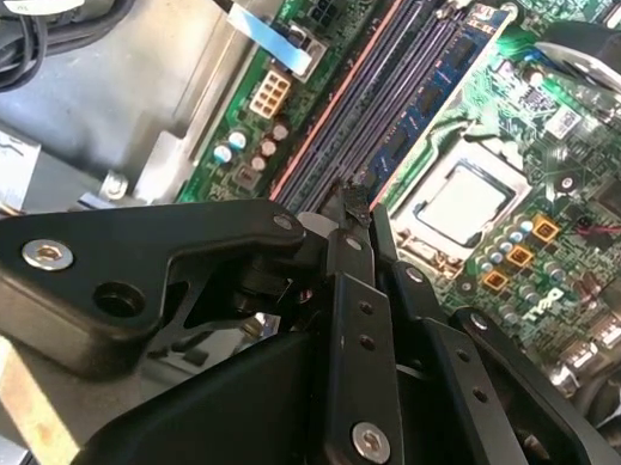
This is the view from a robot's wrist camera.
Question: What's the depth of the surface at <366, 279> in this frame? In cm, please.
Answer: 11.5 centimetres.

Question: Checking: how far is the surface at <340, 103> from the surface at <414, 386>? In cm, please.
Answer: 14.2 centimetres.

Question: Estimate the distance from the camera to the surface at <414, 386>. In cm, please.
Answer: 8.8 centimetres.

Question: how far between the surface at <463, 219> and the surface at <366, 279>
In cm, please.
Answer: 13.4 centimetres.

